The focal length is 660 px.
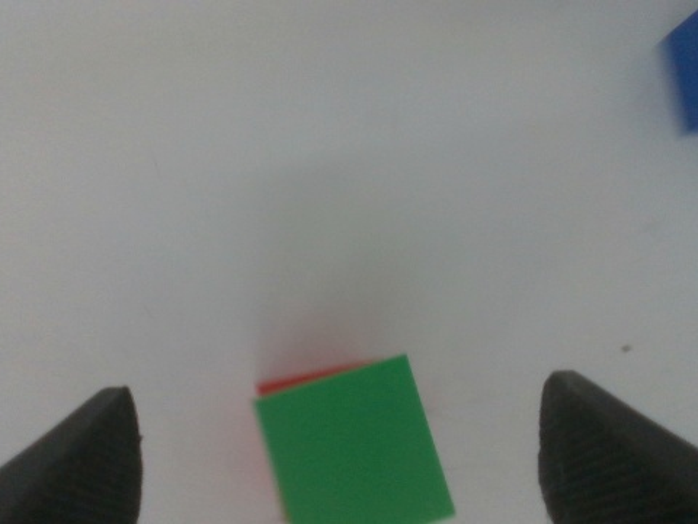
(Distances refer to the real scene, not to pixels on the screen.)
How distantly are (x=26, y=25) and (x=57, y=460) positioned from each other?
0.961ft

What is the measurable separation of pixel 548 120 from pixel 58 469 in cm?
30.2

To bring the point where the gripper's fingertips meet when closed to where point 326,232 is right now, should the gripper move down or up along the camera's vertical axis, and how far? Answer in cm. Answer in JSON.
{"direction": "up", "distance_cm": 4.3}

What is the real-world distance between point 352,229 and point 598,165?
128mm

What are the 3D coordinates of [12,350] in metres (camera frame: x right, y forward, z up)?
(-0.149, 0.288, -0.039)

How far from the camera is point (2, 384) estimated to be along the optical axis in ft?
0.936

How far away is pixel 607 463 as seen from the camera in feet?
0.311

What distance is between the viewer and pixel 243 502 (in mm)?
286

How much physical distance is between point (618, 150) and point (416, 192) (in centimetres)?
10.5

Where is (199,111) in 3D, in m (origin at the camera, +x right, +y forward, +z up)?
(-0.072, 0.318, 0.073)

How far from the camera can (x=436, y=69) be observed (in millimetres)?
335

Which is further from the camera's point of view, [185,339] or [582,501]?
[185,339]

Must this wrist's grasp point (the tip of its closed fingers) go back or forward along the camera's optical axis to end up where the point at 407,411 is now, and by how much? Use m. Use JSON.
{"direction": "forward", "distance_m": 0.067}

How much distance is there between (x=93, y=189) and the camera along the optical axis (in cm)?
30.5

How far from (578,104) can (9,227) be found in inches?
11.08

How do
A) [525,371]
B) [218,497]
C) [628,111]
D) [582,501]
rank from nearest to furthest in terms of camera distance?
[582,501] < [218,497] < [525,371] < [628,111]

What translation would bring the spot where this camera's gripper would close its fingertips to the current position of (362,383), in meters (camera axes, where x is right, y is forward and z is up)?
(0.003, 0.067, -0.005)

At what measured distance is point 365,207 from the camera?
318mm

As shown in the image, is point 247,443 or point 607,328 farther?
point 607,328

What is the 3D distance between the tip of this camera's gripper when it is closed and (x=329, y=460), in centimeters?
7.0

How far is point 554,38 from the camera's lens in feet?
1.129

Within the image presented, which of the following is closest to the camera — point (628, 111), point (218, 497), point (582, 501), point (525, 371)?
point (582, 501)

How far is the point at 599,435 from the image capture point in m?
0.097

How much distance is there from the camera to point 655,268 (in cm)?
32.4

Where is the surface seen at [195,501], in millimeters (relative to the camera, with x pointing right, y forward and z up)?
(-67, 284, -104)

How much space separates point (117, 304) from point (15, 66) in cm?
12.6
